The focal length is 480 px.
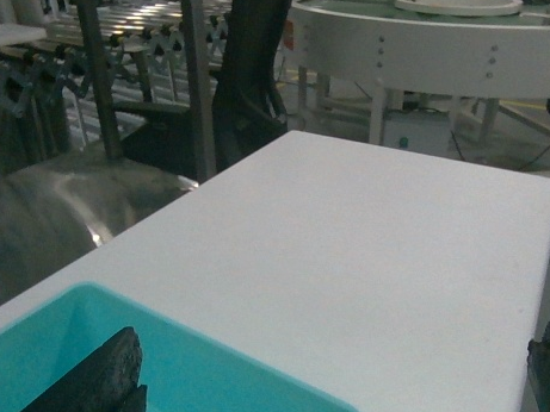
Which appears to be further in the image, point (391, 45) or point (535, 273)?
point (391, 45)

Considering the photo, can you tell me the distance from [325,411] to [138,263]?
37.0cm

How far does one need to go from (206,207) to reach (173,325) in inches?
15.39

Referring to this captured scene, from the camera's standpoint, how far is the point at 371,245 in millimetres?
590

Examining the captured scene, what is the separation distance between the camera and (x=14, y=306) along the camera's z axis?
1.635ft

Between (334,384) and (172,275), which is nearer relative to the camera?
(334,384)

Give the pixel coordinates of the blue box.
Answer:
(253, 404)

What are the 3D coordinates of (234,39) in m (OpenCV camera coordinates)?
(-0.106, -0.440, 1.301)

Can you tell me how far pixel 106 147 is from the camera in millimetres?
1504

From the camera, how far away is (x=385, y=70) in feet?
5.68

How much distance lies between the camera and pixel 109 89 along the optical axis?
143.2 cm

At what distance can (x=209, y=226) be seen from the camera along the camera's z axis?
642 mm

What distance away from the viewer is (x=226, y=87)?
1390 mm

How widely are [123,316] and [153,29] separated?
176.3 cm

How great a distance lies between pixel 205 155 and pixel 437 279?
85.3 cm

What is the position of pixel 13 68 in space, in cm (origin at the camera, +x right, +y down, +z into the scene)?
(-75.7, -40.0, 145.5)

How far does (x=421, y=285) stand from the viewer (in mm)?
517

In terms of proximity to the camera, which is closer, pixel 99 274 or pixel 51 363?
pixel 51 363
